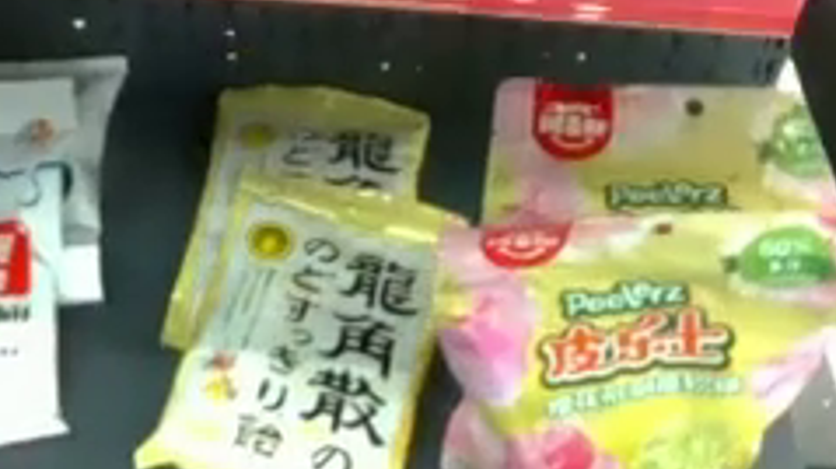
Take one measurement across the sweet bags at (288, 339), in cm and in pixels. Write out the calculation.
Real size ≈ 11.9 cm
Edges: (206, 315), (421, 378)
Size in the image = √((421 - 206)² + (378 - 315)²) = 224 px
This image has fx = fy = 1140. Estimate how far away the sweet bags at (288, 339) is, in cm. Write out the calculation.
Distance = focal length × real size / size in the image = 1140 × 11.9 / 224 = 60.6 cm
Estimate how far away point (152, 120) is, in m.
0.76
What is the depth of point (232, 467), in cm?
56.9
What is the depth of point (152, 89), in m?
0.78
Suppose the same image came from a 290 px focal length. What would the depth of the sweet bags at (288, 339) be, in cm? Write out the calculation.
Distance = focal length × real size / size in the image = 290 × 11.9 / 224 = 15.4 cm
